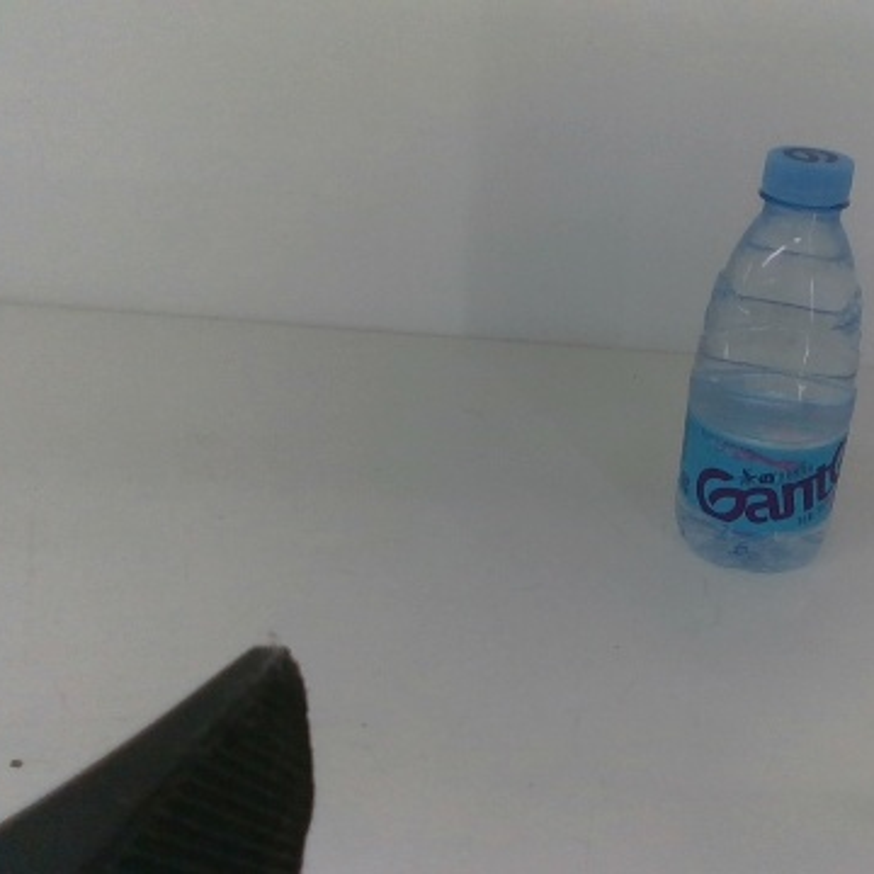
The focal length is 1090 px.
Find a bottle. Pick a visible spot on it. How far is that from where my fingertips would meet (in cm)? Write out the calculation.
Where the fingertips would meet: pixel (639, 739), depth ≈ 11.9 cm
Bottle: pixel (773, 375), depth ≈ 40.6 cm
Ahead = object depth − fingertip depth = 40.6 − 11.9 = 28.7 cm
Right of the fingertips ≈ 6.7 cm
Down from the fingertips ≈ -5.7 cm
Distance = √(ahead² + right² + down²) = √(28.7² + 6.7² + (-5.7)²) = 30.0 cm
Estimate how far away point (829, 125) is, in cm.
57.0
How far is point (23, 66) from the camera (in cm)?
56.3
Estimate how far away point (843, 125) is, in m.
0.570
